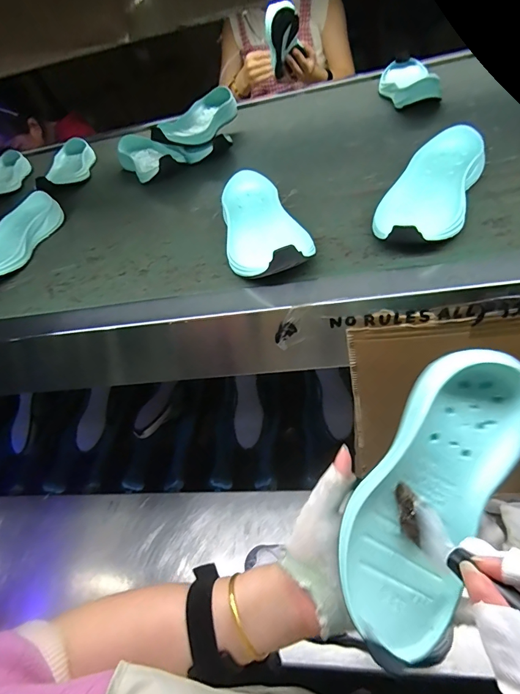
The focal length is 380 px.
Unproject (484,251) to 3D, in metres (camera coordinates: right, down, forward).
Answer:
(0.217, -0.092, 0.368)

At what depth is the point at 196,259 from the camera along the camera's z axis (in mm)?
466

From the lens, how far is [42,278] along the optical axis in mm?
513

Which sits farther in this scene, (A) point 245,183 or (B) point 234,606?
(A) point 245,183

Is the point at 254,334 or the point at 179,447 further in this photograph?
the point at 179,447

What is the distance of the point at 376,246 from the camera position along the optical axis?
40.4cm

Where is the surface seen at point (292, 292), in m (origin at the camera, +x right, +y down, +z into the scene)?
(0.032, -0.054, 0.379)

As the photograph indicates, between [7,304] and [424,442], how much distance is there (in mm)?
500

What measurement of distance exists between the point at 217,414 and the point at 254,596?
54.2cm

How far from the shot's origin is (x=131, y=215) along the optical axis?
0.602 metres

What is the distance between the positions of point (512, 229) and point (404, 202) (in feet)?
0.357

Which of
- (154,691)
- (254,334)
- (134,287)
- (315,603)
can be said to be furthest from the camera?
(254,334)

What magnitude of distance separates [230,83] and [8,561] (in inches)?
50.62

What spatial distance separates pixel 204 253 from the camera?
47.2 centimetres

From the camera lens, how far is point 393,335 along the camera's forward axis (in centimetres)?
36.9

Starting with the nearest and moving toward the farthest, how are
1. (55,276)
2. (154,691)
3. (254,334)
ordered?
(154,691) → (55,276) → (254,334)

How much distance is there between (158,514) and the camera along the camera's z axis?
677 mm

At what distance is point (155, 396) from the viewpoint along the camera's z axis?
851 millimetres

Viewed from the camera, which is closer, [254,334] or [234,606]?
[234,606]

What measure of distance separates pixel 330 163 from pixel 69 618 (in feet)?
2.009

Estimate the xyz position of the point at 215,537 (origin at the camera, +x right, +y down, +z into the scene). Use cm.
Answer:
(-7.4, 31.4, 63.1)

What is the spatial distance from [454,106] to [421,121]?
0.065 meters

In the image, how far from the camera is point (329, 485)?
0.984 ft
